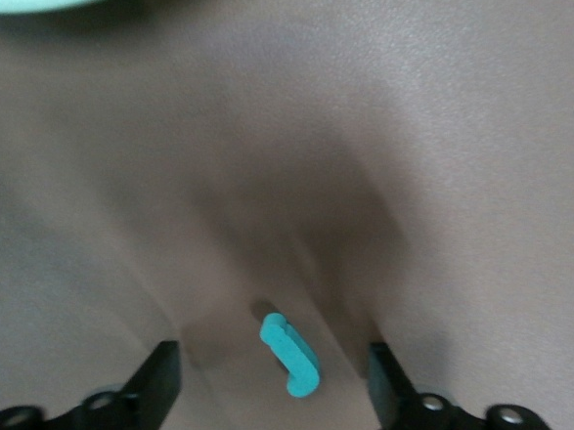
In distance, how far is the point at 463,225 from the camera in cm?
12.7

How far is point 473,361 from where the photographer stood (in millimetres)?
140

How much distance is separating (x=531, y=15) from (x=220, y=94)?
9.7 cm

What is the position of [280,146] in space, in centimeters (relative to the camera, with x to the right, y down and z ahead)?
(-0.2, -2.3, 12.6)

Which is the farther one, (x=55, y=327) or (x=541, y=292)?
(x=55, y=327)

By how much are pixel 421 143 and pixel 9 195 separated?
0.15 meters

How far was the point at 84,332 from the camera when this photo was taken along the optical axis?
0.501 feet

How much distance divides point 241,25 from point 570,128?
10.8cm

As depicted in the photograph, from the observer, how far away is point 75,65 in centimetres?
12.4

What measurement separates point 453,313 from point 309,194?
6.8 centimetres

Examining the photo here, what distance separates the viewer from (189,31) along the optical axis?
0.12 metres

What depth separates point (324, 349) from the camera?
145 mm

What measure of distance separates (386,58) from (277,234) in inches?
2.66

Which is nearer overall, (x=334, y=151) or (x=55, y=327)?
(x=334, y=151)

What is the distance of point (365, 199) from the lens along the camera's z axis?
12.8cm

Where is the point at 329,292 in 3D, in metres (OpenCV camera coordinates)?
(0.015, 0.028, 0.138)

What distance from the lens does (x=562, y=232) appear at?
4.88 inches

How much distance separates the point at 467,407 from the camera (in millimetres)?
146

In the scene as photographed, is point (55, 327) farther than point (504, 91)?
Yes

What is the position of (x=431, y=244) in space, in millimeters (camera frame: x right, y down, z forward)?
(50, 10, 130)

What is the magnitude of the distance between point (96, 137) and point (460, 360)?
6.06 inches
